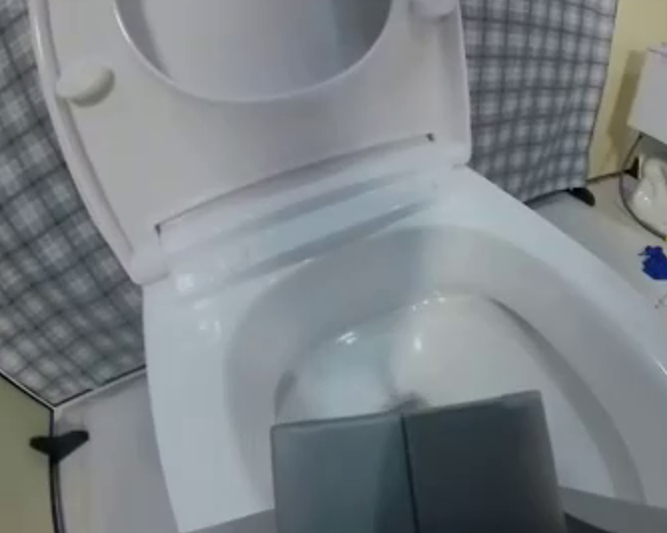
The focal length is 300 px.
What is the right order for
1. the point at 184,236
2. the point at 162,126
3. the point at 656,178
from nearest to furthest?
the point at 162,126 → the point at 184,236 → the point at 656,178

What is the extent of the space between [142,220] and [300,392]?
0.712 ft

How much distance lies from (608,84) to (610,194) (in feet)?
1.51

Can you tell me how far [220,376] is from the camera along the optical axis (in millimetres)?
192

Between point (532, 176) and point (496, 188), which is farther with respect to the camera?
point (532, 176)

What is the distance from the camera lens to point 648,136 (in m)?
0.74

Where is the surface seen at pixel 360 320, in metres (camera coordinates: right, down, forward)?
(0.028, 0.057, 0.318)

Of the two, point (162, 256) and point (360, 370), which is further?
point (360, 370)

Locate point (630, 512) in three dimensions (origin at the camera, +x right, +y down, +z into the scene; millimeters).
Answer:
(74, 62, 36)

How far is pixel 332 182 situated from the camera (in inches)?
11.61

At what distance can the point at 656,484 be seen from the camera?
0.306 ft

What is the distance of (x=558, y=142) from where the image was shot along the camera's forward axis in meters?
0.78

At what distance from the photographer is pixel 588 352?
0.17m

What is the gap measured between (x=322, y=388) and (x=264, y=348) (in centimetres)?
9.0

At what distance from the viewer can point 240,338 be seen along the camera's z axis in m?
0.22

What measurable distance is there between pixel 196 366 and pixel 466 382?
26.0cm

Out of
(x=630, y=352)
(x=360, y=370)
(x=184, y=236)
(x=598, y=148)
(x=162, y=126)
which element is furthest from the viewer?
(x=598, y=148)

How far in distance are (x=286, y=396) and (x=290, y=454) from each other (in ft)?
0.76

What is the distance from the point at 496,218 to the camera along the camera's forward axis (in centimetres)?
25.9

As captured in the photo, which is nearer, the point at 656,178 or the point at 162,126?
the point at 162,126

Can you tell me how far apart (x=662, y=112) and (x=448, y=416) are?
1265 mm

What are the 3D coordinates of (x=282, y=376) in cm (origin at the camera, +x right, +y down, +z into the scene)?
(-5.0, 10.0, 27.4)

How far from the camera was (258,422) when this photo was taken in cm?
19.7
